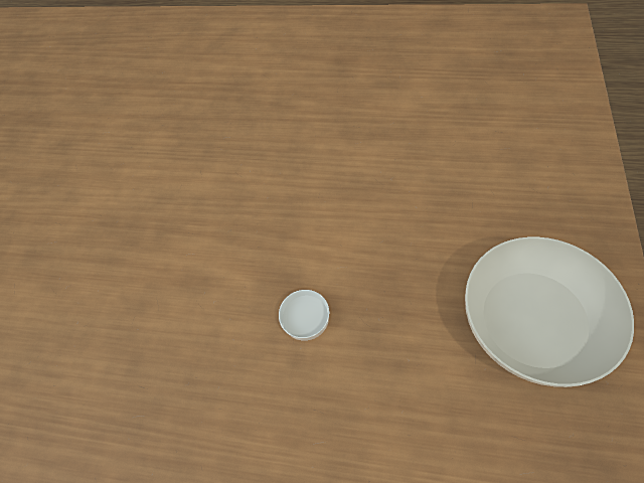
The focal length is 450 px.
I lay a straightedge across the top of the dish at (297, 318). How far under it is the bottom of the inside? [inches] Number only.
0.5
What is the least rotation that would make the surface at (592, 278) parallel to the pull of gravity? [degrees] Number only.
32
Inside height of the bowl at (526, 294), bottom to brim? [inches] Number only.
1.6
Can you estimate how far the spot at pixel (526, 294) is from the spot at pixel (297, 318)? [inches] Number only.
10.7
